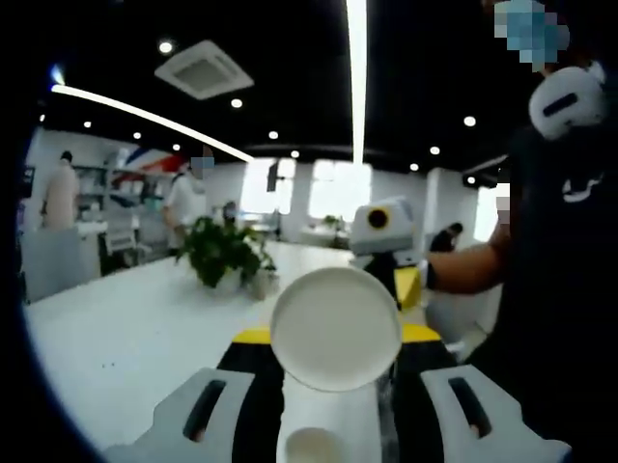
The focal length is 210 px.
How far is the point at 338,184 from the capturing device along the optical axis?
5.558 m

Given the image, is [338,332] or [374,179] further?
[374,179]

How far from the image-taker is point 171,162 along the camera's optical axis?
4.213m

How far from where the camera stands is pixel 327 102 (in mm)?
2915

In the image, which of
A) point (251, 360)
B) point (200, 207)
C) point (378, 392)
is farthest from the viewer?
point (200, 207)

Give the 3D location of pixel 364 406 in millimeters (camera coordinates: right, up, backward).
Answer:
(70, -343, -310)

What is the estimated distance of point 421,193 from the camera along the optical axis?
206.21 inches

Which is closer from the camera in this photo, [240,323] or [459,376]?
[459,376]

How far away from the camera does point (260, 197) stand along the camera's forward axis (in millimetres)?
5810

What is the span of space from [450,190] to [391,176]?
1684 mm

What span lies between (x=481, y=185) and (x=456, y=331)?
475.3 cm

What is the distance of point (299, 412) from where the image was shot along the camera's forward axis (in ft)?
0.930

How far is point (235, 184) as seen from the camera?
232.29 inches

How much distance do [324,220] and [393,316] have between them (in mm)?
4372

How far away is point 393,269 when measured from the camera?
0.233 meters

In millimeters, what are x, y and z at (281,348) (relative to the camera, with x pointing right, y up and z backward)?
(-22, -50, -81)

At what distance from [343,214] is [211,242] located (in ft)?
16.586

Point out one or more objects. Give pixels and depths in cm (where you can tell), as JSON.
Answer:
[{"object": "potted plant", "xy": [220, 253], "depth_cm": 62.4}, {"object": "ceiling vent", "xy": [203, 70]}, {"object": "paper cup", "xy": [335, 328], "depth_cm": 8.5}]
